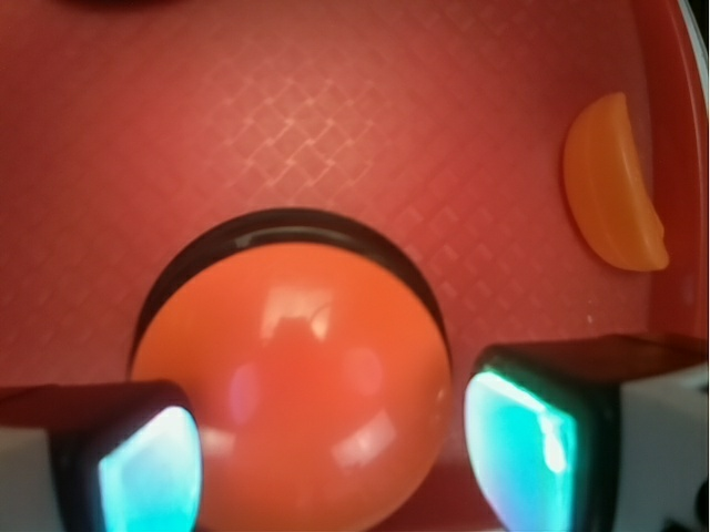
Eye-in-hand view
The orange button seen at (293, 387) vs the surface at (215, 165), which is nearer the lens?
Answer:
The orange button seen at (293, 387) is closer to the camera.
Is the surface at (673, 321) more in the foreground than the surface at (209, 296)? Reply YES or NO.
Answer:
NO.
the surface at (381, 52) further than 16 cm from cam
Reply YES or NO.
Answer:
NO.
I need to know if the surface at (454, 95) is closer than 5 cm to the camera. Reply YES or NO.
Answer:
NO.
